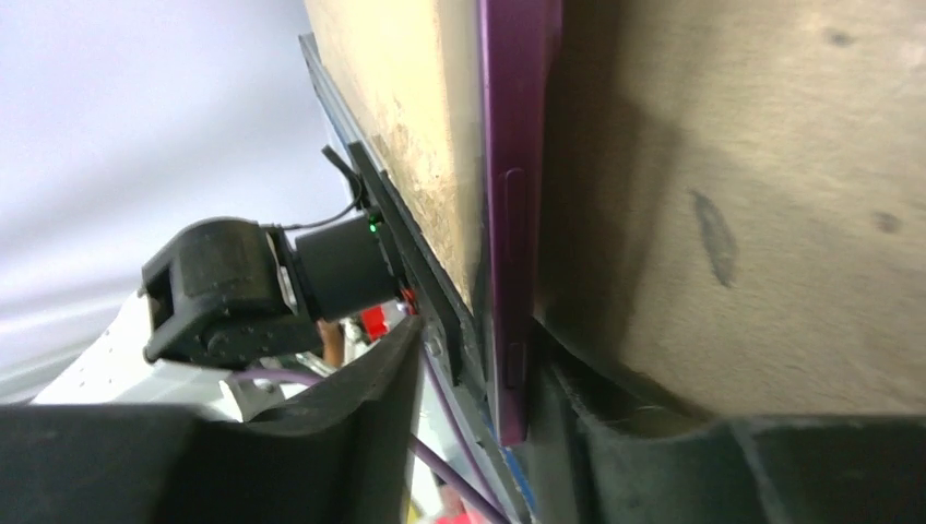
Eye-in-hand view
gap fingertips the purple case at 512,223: 3.0 inches
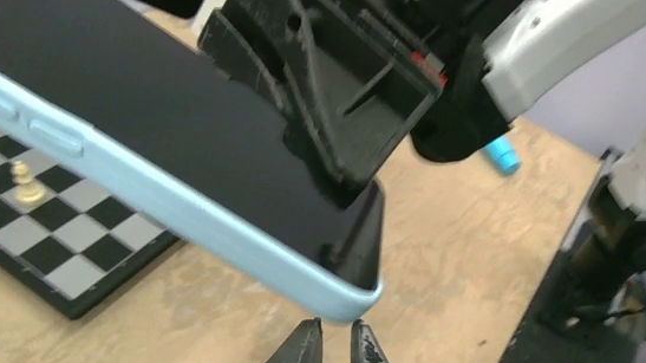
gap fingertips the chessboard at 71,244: 16.4 inches
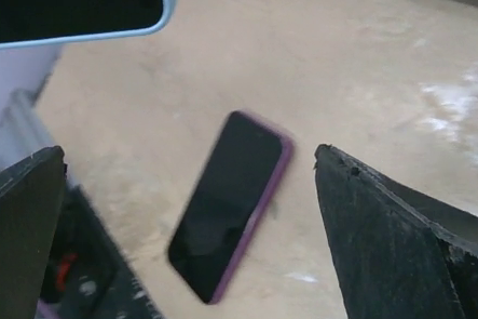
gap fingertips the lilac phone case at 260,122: 9.1 inches
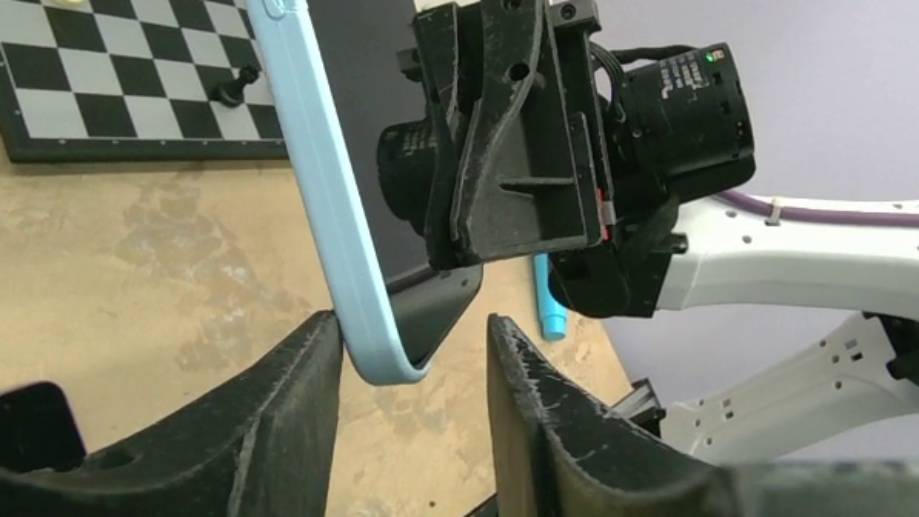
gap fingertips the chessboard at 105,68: 16.5 inches
